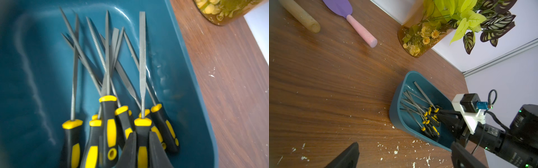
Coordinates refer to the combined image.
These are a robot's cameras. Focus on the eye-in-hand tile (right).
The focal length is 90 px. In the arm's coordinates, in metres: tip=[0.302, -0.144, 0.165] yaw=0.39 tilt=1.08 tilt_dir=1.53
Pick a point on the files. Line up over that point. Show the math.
Files: at (415, 104)
Spot straight below the gripper: (360, 143)
Offset right in the picture ≈ 0.150 m
Offset up in the picture ≈ 0.106 m
Picture right, in the arm's axes = (cos(yaw), sin(yaw)) = (cos(0.39), sin(0.39)) = (0.925, 0.380)
Picture up, in the arm's axes = (-sin(yaw), cos(yaw)) = (-0.380, 0.925)
Move = offset right × picture right + offset up × picture up = 0.150 × (0.925, 0.380) + 0.106 × (-0.380, 0.925) = (0.098, 0.155) m
Target = tip + move = (0.302, -0.144) + (0.098, 0.155) = (0.400, 0.011) m
Distance to move = √(0.098² + 0.155²) = 0.183 m
Lined up to begin with (within 0.02 m)? 0.183 ≥ 0.02, so no
